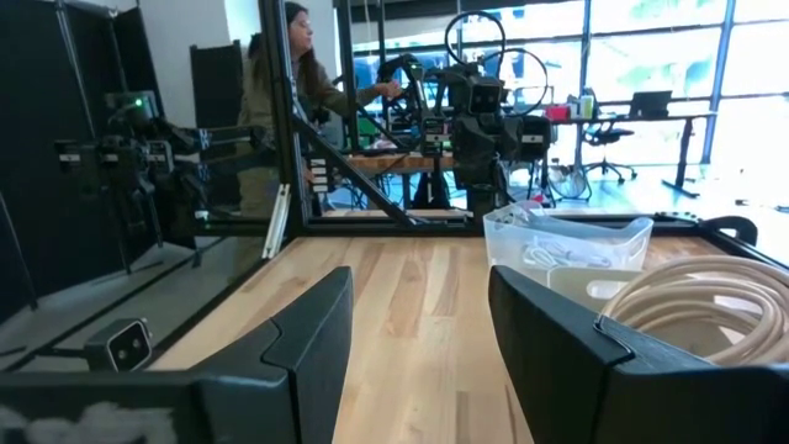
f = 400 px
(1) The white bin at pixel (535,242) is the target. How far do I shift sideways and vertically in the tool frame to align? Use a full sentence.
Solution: To line the gripper up with the white bin at pixel (535,242) in its own frame, it should move 17.3 cm right and 15.0 cm down.
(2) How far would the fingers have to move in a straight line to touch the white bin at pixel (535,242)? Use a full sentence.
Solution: Right now, the white bin at pixel (535,242) is 44.2 cm from the gripper tips.
